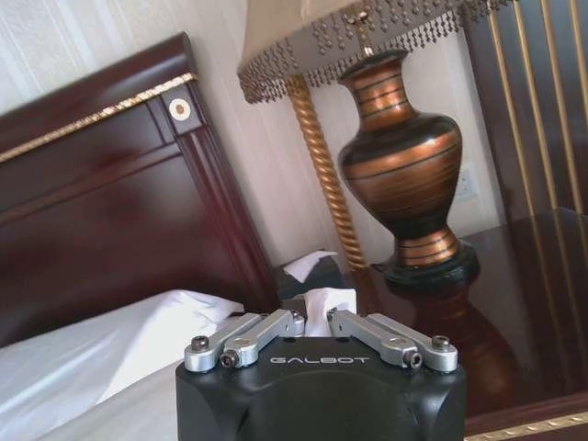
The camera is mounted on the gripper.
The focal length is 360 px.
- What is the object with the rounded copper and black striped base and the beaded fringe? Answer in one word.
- Lamp
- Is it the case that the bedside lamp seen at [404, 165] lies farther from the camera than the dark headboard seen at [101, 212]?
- No.
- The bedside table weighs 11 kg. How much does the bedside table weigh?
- The bedside table weighs 11 kg.
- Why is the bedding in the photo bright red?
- It isn't red; it's white.
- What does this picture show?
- A gripper holds a piece of white tissue in a bedroom, with a bed on the left and a lamp on a dark, glossy bedside table on the right.
